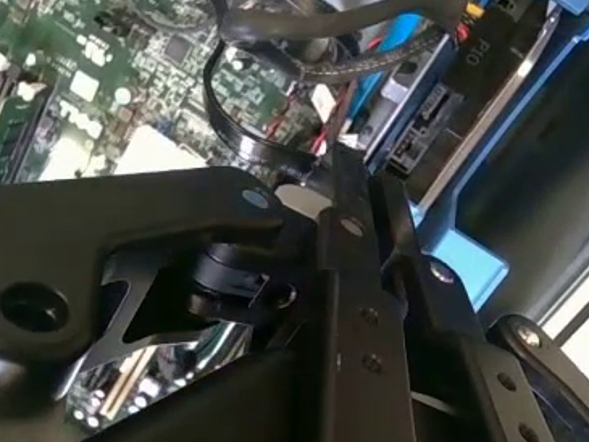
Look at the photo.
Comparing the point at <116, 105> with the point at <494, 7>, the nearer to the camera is the point at <494, 7>.
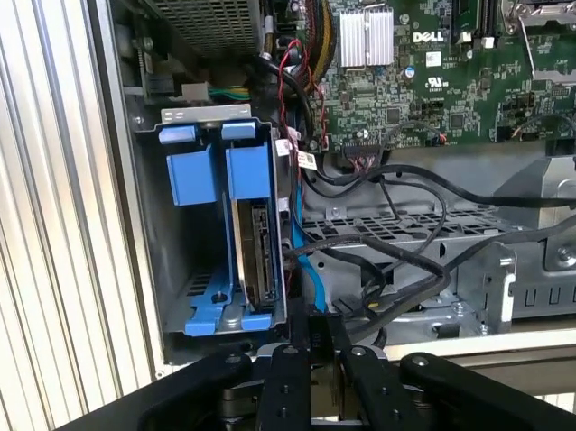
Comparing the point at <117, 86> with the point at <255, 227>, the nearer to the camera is the point at <117, 86>.
